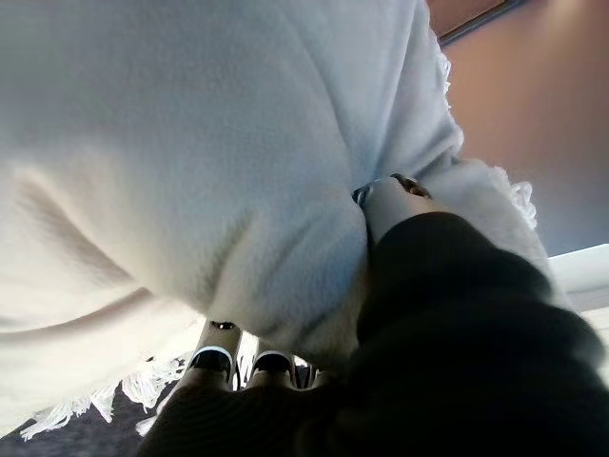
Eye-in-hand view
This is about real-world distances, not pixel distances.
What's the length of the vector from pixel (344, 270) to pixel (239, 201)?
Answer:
roughly 2.8 cm
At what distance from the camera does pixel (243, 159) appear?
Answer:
Roughly 6.3 cm.
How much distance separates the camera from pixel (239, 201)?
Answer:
Depth: 6.3 cm.
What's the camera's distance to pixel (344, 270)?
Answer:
About 6.5 cm.
